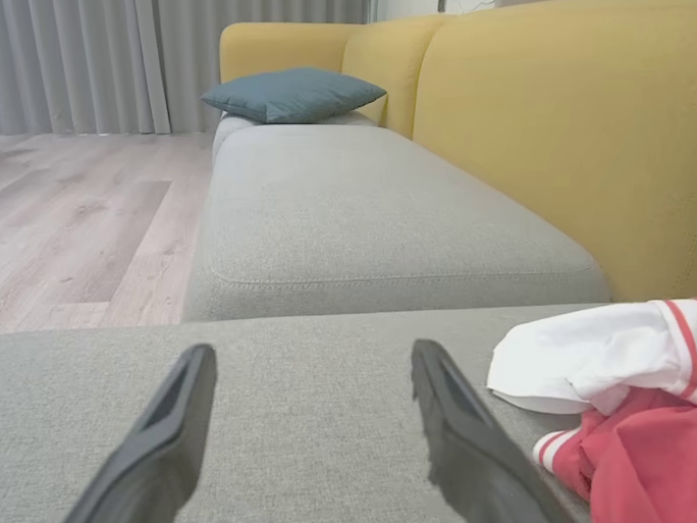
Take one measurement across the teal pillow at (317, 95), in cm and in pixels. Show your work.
Physical size ≈ 63.9 cm
Edge pixels: (204, 95), (383, 95)
Size in pixels = 383 - 204 = 179 px
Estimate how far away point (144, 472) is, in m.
0.074
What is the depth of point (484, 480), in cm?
7.3
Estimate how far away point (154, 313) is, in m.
1.201
